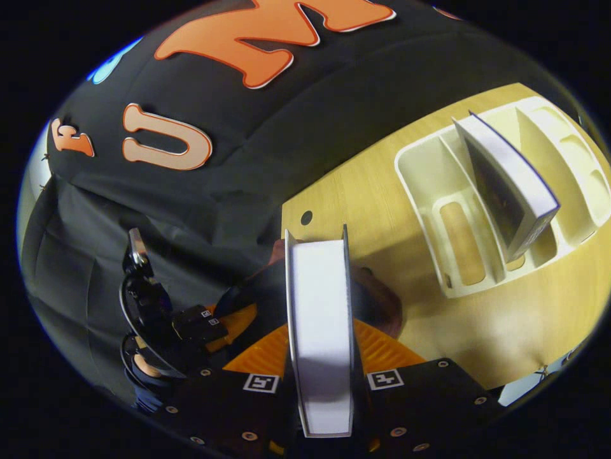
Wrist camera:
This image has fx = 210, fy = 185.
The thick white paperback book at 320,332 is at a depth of 10.3 centimeters.
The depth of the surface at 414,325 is 32.4 centimeters.
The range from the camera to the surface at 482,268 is 25.5 centimeters.
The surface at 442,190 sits 32.4 centimeters from the camera.
